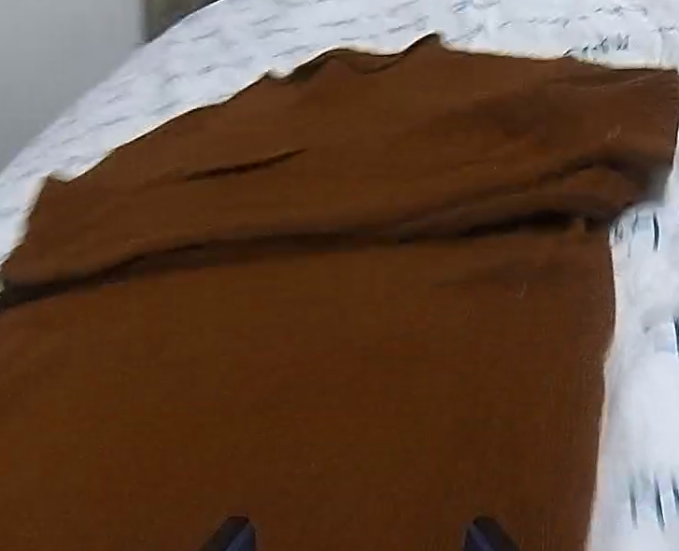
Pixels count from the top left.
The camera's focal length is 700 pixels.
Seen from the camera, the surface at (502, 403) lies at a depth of 214 millimeters.
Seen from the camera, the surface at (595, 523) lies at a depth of 169 millimeters.
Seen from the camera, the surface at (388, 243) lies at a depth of 314 millimeters.
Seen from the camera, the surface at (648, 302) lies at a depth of 228 millimeters.
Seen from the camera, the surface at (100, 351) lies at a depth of 333 millimeters.
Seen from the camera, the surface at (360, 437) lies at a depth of 225 millimeters.
